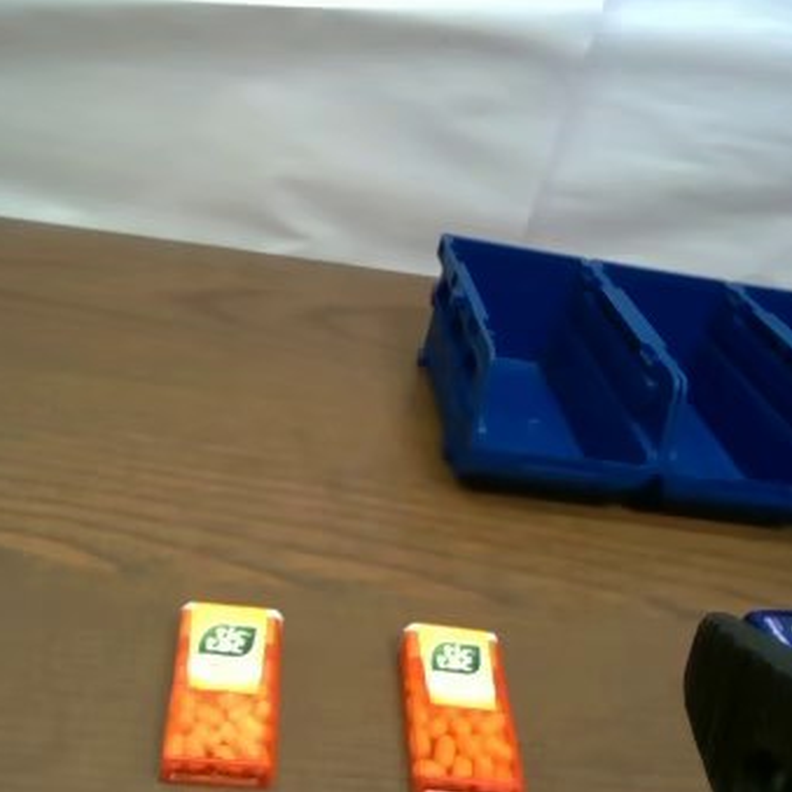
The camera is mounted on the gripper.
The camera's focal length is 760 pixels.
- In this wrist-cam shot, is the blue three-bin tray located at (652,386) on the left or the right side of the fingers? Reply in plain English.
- The blue three-bin tray located at (652,386)? right.
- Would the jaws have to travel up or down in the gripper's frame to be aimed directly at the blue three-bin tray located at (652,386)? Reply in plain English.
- In gripper coordinates, pointing straight at the blue three-bin tray located at (652,386) requires the gripper to move down.
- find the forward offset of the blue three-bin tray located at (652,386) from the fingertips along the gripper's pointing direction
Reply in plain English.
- About 282 millimeters, forward only.
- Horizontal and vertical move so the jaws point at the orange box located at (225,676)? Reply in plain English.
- 37 millimeters to the left and 144 millimeters down, then it's aligned.
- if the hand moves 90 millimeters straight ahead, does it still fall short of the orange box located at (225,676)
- Yes.
